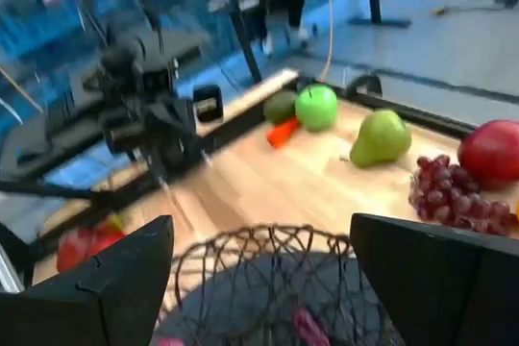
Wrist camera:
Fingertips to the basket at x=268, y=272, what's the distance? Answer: 31.9cm
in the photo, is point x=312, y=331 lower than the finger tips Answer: yes
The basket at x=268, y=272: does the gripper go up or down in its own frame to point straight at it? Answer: down
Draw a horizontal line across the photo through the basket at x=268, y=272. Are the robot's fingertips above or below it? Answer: above
